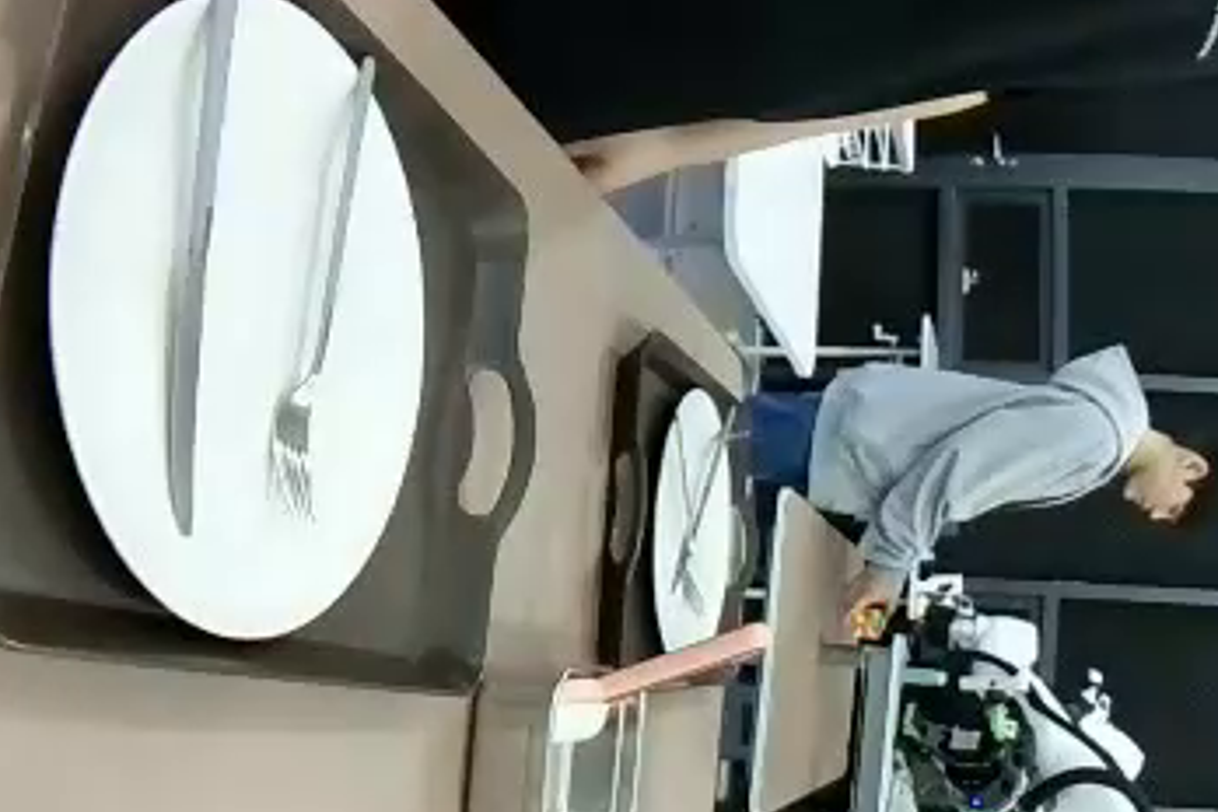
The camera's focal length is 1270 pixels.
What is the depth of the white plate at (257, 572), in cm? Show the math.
Actual span ≈ 23.9 cm
Edges: (236, 22), (236, 635)
Span in pixels = 635 - 22 = 613 px
Distance = focal length × actual span / span in pixels = 1270 × 23.9 / 613 = 49.5 cm
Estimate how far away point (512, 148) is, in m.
0.759
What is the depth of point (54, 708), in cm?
41.1
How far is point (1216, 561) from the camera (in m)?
3.985
